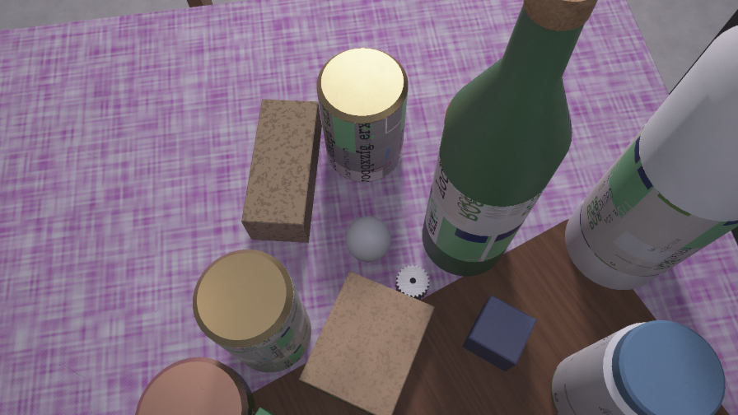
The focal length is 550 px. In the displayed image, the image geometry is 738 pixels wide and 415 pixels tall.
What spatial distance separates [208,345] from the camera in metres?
0.467

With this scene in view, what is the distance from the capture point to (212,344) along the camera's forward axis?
1.533 feet

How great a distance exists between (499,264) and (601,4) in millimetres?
335

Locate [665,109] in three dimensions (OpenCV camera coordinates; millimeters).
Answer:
(178, -59, 333)

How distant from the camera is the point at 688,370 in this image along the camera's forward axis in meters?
0.322

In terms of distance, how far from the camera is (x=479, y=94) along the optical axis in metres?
0.304

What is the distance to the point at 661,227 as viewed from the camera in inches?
14.59

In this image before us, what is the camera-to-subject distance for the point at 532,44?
0.829 ft

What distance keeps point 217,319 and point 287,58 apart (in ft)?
1.083

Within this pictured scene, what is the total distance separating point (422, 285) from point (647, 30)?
1590 millimetres

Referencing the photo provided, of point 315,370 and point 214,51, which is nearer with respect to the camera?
point 315,370

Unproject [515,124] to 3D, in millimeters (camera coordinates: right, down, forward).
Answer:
(78, -44, 294)

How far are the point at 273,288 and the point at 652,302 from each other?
1.085ft

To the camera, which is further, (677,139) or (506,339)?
(506,339)

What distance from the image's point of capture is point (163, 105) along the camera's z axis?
1.860 ft

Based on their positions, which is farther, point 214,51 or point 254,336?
point 214,51

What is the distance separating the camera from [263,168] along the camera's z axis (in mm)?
486

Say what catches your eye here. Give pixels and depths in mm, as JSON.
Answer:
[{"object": "block", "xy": [499, 333], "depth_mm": 429}, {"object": "box", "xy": [283, 171], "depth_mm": 485}, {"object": "can", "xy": [363, 112], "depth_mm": 431}]
